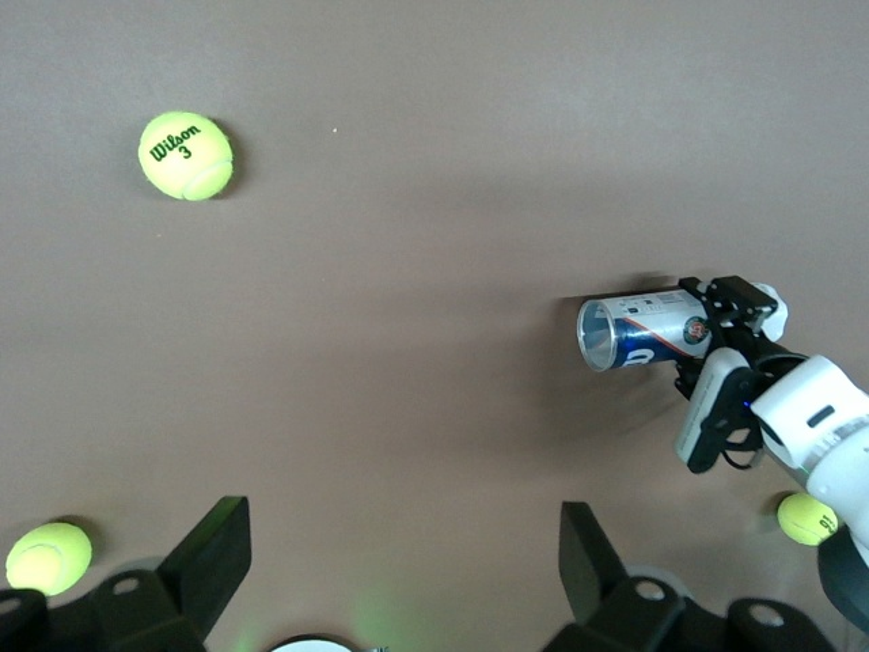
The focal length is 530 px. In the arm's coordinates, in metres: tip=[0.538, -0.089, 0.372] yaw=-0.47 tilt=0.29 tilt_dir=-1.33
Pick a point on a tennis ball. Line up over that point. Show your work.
Tennis ball: pixel (185, 152)
Going straight down, the gripper lands at: (353, 282)
Error right in the image ≈ -0.121 m
Error up in the image ≈ 0.124 m
Image right, in the arm's axes = (cos(yaw), sin(yaw)) = (cos(-0.47), sin(-0.47)) = (0.892, -0.453)
Image up, in the arm's axes = (-sin(yaw), cos(yaw)) = (0.453, 0.892)
Move = error right · image right + error up · image up = -0.121 · (0.892, -0.453) + 0.124 · (0.453, 0.892) = (-0.052, 0.165) m
New position = tip + move = (0.538, -0.089) + (-0.052, 0.165) = (0.486, 0.076) m
Length of the move = √((-0.052)² + 0.165²) = 0.173 m
Lined up before moving (within 0.02 m)? 0.173 ≥ 0.02, so no
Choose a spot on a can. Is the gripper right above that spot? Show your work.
Can: pixel (638, 329)
Going straight down, the gripper lands at: (353, 282)
Error right in the image ≈ 0.270 m
Error up in the image ≈ -0.049 m
Image right, in the arm's axes = (cos(yaw), sin(yaw)) = (cos(-0.47), sin(-0.47)) = (0.892, -0.453)
Image up, in the arm's axes = (-sin(yaw), cos(yaw)) = (0.453, 0.892)
Move = error right · image right + error up · image up = 0.270 · (0.892, -0.453) + (-0.049) · (0.453, 0.892) = (0.219, -0.166) m
New position = tip + move = (0.538, -0.089) + (0.219, -0.166) = (0.757, -0.255) m
Length of the move = √(0.219² + (-0.166)²) = 0.275 m
Lined up (within 0.02 m)? 0.275 ≥ 0.02, so no
